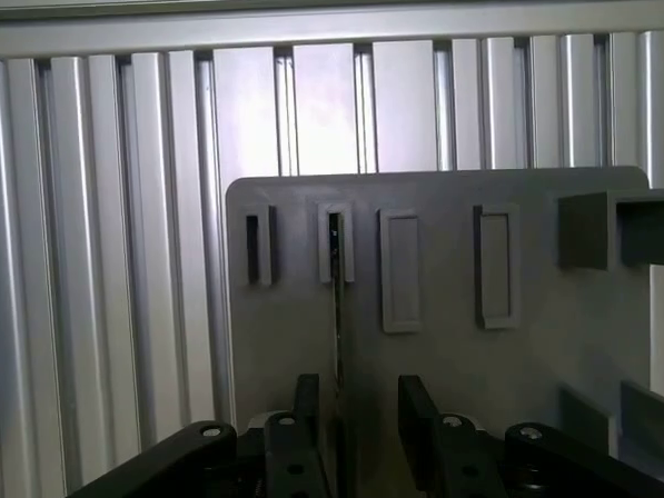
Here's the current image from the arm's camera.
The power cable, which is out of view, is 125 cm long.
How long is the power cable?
The power cable is 125 cm long.

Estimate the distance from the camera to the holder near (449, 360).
21.5 cm.

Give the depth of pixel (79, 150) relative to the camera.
21.6 cm.

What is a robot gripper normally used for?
Grasping and holding objects

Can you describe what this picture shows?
A dark two-fingered gripper is in front of a grey board with raised rectangular slots, which lies against a ribbed, silvery metal surface.

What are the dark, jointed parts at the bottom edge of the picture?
Gripper fingers

